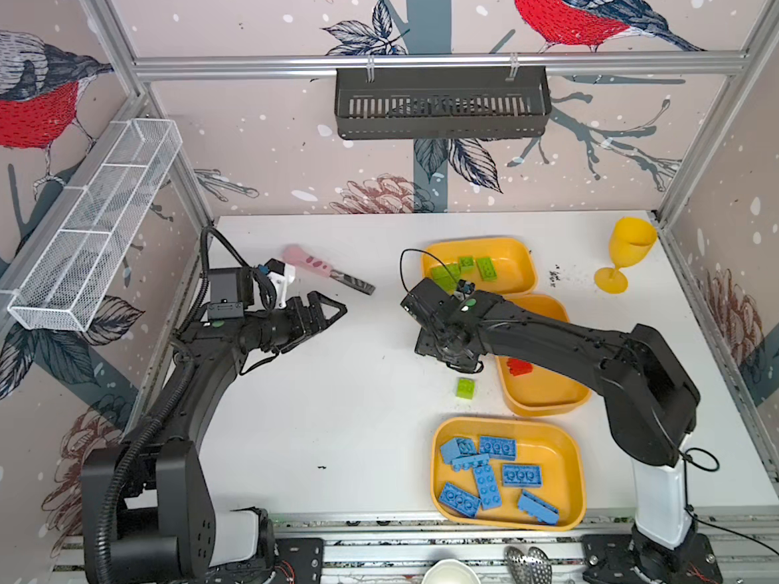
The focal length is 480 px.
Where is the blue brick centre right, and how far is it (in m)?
(516, 475), 0.813 m
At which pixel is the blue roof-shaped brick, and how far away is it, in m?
(452, 448), 0.831 m
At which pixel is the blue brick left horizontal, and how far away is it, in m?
(454, 497), 0.790 m
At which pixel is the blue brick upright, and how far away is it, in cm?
(489, 494), 79.9 cm
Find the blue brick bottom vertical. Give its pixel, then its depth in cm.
(465, 462), 82.3 cm
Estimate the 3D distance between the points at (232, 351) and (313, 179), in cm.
69.2
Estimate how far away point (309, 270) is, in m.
1.126
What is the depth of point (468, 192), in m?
1.252
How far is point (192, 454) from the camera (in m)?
0.440
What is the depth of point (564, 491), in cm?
81.4
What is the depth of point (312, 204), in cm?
127.2
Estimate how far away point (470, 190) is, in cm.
125.1
